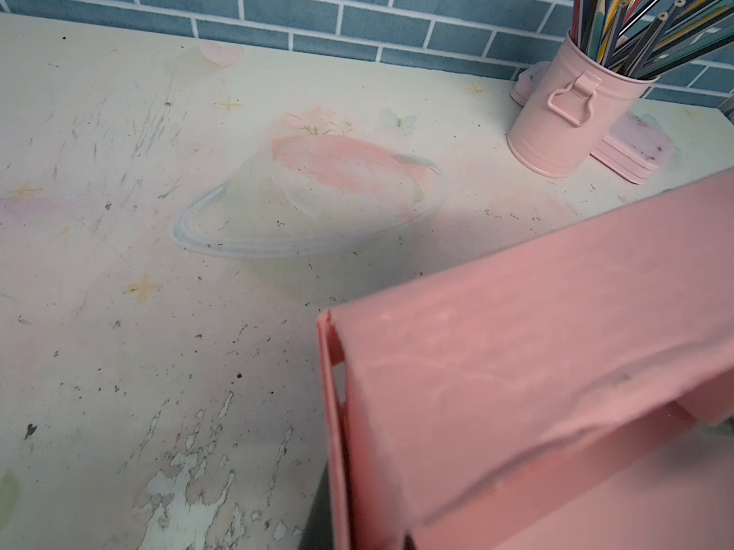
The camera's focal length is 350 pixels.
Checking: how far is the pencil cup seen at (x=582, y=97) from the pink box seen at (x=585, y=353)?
~37.2 cm
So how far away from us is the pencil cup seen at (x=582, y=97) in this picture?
~34.8 cm
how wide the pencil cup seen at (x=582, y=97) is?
~8.4 cm
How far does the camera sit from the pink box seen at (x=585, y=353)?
~7.3 cm
